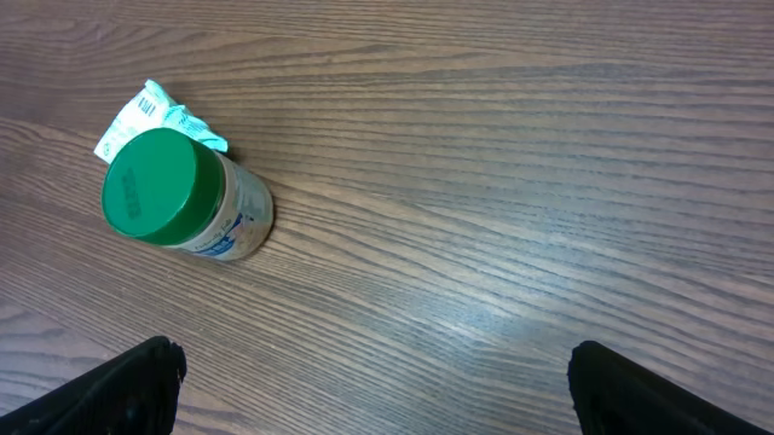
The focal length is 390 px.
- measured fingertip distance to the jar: 162 mm
